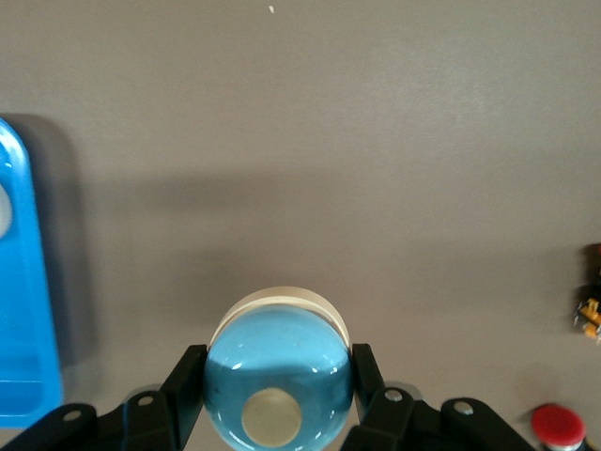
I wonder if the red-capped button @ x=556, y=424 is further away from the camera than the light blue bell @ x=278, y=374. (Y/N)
Y
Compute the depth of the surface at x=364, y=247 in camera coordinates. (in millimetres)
approx. 298 millimetres
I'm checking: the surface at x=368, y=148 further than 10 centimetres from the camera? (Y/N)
Y
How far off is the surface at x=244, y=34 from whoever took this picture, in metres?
approx. 0.266 metres
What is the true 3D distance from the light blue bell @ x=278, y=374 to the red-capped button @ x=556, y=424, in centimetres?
approx. 31.5 centimetres
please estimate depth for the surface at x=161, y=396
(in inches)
approx. 4.5 inches
